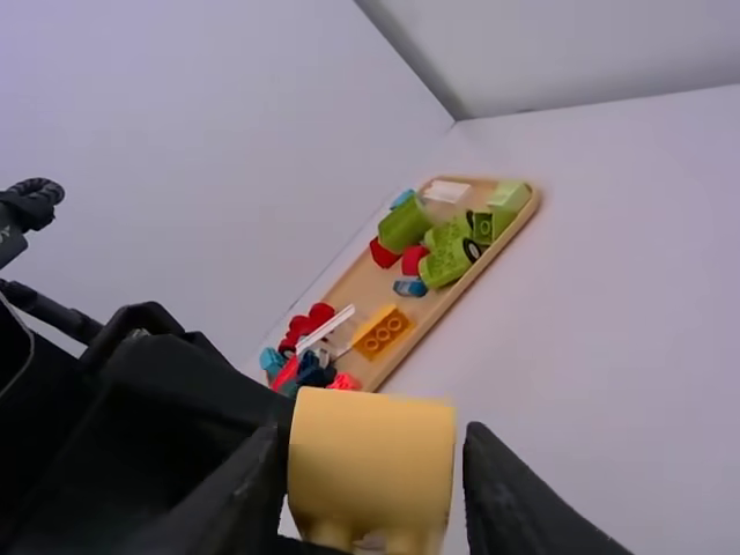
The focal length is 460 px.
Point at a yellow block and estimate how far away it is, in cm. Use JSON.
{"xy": [370, 457], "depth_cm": 8.4}
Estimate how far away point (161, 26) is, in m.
0.63
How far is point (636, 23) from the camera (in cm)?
41.3
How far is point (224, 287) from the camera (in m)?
0.74
